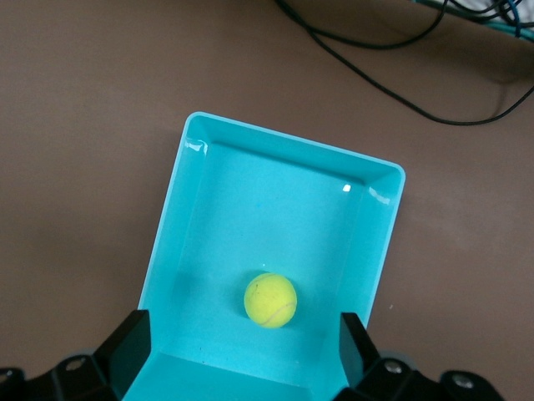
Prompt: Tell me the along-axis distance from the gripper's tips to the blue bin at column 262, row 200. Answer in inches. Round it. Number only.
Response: 11

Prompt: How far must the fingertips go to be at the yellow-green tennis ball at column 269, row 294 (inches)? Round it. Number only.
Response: 9

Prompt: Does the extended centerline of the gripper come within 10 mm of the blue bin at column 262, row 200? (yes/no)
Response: No

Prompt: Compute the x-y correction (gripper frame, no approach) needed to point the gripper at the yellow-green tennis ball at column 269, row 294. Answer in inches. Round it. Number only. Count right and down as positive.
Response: (1, 3)

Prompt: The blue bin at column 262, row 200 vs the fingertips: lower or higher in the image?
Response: Higher

